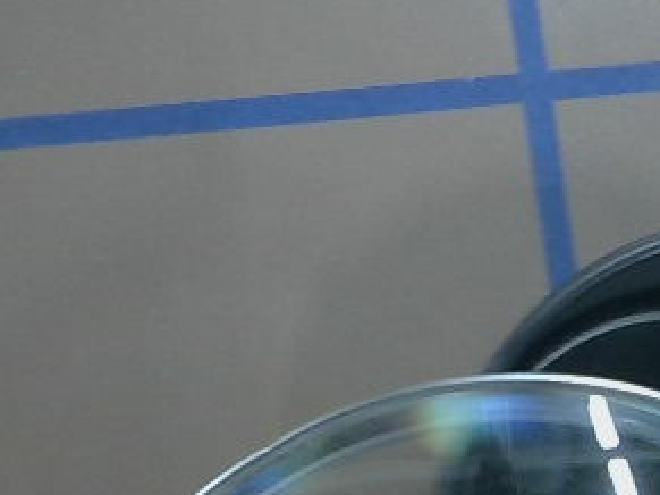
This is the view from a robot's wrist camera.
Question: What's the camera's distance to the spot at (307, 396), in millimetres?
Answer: 337

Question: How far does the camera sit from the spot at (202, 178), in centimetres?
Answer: 35.2

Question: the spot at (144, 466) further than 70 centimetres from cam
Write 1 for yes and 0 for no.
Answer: 0

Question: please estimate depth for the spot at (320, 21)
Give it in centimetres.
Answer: 35.9

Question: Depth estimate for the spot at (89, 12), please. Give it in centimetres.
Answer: 36.4

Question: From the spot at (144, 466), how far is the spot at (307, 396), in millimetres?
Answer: 55

